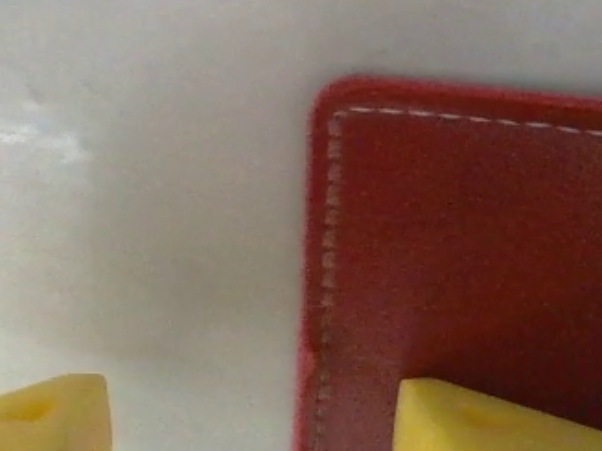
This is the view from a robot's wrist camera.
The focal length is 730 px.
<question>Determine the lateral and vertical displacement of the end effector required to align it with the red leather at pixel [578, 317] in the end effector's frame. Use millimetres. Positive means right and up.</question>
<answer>[+39, +16]</answer>
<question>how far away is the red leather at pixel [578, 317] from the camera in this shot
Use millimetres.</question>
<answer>86</answer>
